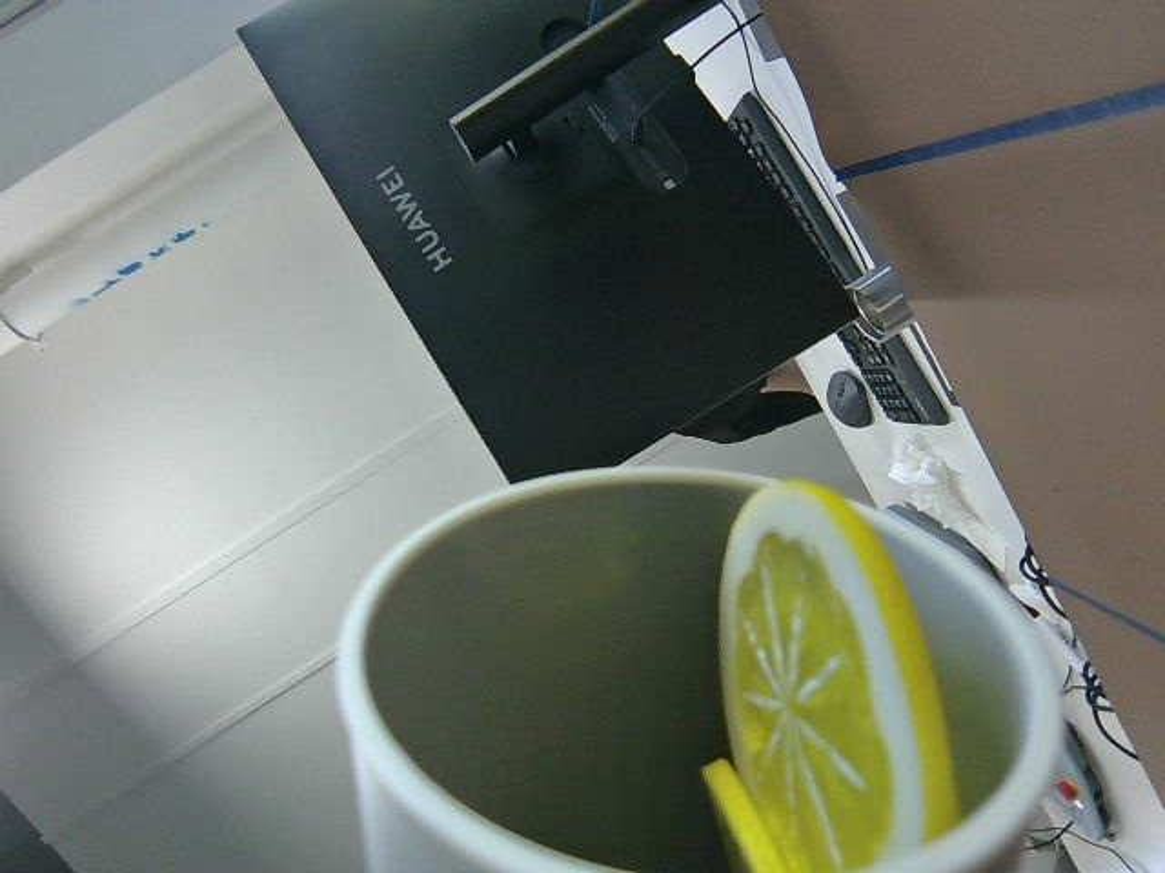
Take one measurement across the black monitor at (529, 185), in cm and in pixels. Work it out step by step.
Actual size ≈ 31.1 cm
Endpoints: (384, 275), (694, 84)
Size in the image = √((694 - 384)² + (275 - 84)²) = 364 px
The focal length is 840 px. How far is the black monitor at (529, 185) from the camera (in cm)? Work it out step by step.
Distance from the camera = focal length · actual size / size in the image = 840 · 31.1 / 364 = 71.8 cm
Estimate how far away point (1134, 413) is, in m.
0.491
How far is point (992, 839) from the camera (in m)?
0.089
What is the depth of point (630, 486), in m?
0.141
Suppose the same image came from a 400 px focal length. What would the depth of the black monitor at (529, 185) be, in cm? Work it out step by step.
Distance from the camera = focal length · actual size / size in the image = 400 · 31.1 / 364 = 34.2 cm
